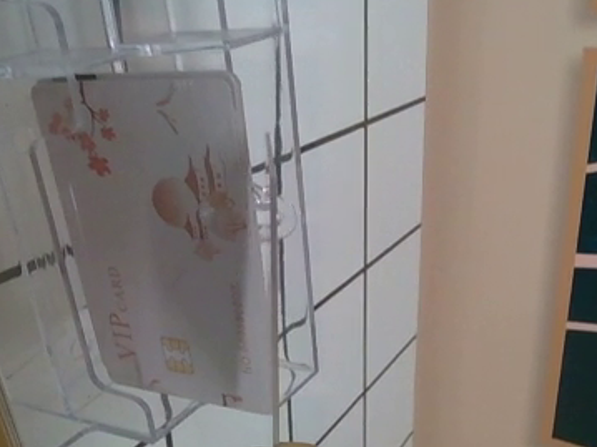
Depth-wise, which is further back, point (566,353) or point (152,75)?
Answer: Point (566,353).
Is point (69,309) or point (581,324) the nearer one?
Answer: Point (69,309).
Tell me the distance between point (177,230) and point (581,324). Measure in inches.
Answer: 17.4 in.
